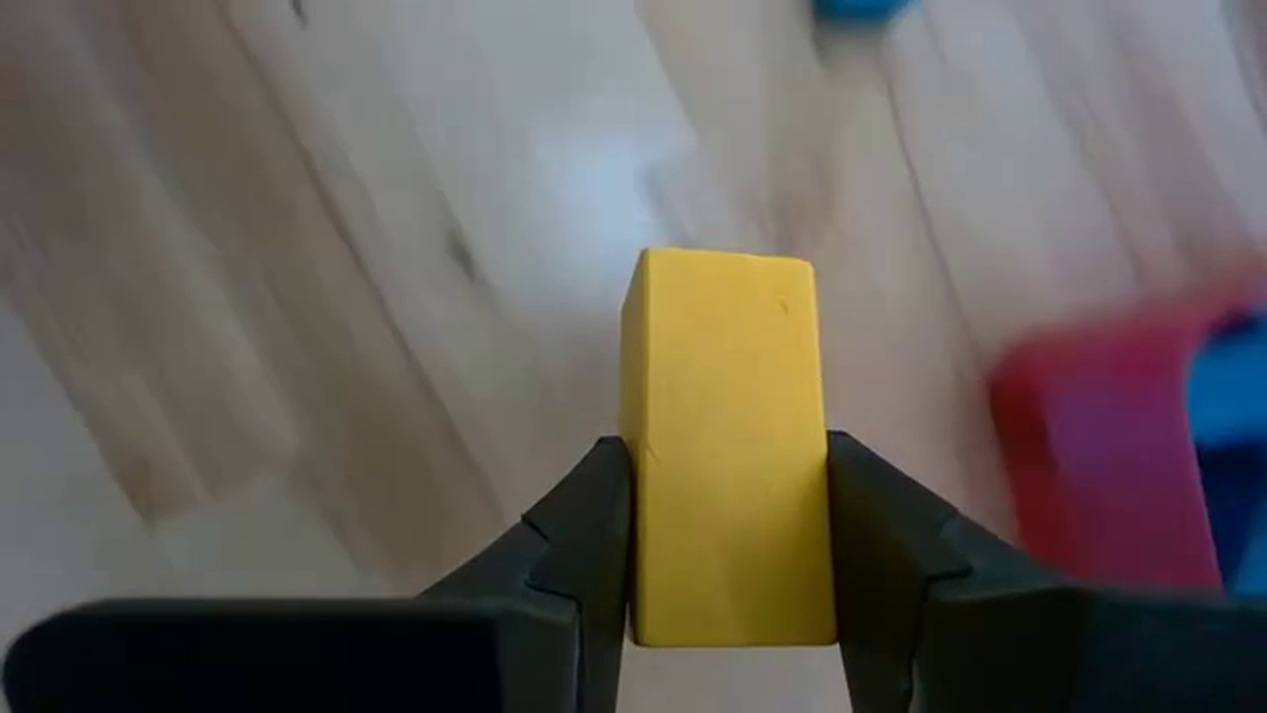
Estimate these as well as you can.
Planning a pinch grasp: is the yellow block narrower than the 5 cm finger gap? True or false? true
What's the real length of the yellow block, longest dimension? 5.7 cm
